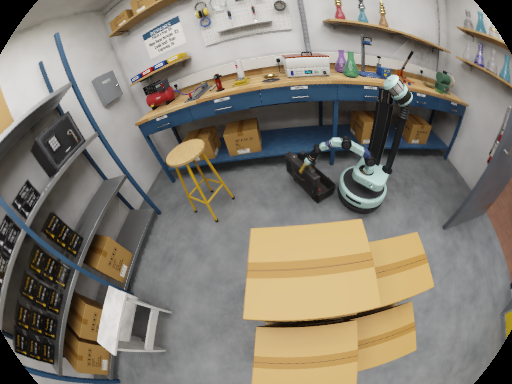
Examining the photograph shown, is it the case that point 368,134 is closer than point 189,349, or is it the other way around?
point 189,349

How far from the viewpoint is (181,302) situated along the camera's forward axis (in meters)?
1.051

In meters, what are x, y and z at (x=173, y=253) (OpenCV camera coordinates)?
(-0.727, 0.542, 1.361)

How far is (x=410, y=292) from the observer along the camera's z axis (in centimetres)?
40.6

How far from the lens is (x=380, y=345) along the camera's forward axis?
41.9 cm

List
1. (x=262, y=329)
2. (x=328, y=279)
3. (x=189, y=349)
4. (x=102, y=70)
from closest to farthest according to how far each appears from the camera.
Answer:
1. (x=328, y=279)
2. (x=262, y=329)
3. (x=189, y=349)
4. (x=102, y=70)

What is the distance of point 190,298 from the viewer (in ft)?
3.507

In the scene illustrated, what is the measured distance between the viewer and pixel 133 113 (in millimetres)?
1745

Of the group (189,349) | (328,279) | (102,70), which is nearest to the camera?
(328,279)

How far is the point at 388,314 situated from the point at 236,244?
3.739ft

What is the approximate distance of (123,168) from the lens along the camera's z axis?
1.234 meters

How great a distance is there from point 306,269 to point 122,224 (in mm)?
2018

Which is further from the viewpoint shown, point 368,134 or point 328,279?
point 368,134

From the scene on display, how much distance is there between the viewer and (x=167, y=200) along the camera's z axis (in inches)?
72.81

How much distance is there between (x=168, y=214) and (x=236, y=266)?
3.211ft

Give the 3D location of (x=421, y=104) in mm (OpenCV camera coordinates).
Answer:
(1598, -845, 991)

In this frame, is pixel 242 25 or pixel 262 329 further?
pixel 242 25

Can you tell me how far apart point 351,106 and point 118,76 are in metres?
2.924

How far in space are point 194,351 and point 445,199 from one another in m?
2.632

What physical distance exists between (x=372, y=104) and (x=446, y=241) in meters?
1.740

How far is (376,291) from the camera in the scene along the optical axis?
32.6 cm

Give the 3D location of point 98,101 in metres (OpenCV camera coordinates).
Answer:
(-1.712, -0.984, 1.166)

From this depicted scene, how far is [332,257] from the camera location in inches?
16.73
